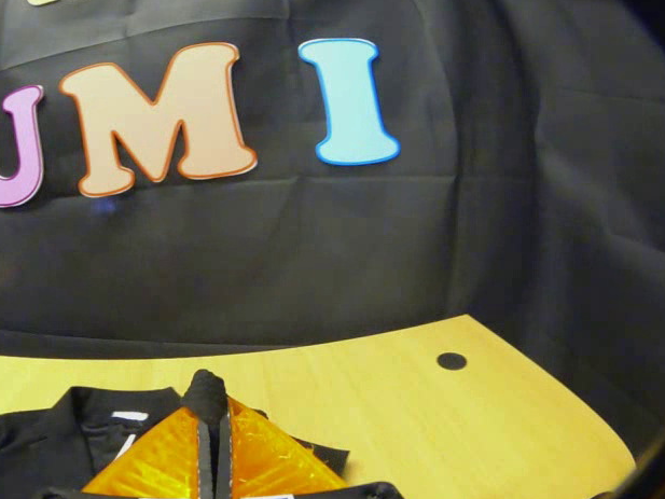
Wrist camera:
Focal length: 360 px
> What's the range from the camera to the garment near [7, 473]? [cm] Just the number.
18.9
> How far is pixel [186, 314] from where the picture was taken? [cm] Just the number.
68.3
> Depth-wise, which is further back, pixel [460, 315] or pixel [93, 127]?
pixel [460, 315]
